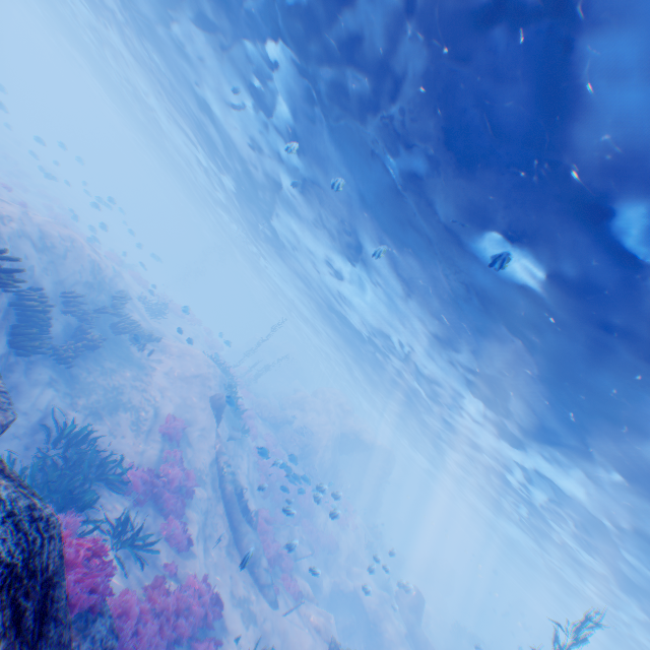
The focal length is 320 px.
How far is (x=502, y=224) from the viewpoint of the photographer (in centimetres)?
809

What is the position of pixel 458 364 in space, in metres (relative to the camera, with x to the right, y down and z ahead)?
(6.40, 1.87, 15.57)

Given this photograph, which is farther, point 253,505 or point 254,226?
point 254,226

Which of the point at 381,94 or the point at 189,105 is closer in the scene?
the point at 381,94

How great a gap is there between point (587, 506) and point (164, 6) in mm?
29555

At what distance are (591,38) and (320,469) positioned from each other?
31.1 meters

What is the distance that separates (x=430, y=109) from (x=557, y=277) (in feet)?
16.4

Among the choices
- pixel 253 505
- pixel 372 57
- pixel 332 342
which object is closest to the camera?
pixel 372 57

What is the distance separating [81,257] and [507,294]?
17227 mm

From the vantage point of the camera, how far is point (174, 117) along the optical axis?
2553cm

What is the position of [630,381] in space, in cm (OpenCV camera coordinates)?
(778, 144, 829)

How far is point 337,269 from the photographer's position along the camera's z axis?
19875mm

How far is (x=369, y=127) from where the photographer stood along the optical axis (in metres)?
9.41

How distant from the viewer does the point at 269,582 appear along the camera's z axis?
13.3m

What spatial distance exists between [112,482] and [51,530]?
921cm

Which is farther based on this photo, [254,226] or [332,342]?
[332,342]

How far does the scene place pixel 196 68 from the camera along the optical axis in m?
16.0

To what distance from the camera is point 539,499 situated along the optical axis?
19.5 meters

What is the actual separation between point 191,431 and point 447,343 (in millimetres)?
12982

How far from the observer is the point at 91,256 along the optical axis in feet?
49.9

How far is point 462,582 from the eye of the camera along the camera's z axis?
54.5m

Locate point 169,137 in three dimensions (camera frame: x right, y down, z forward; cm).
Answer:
(-1548, -1861, 3228)

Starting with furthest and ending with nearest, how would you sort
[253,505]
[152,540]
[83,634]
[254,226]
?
[254,226] > [253,505] > [152,540] > [83,634]
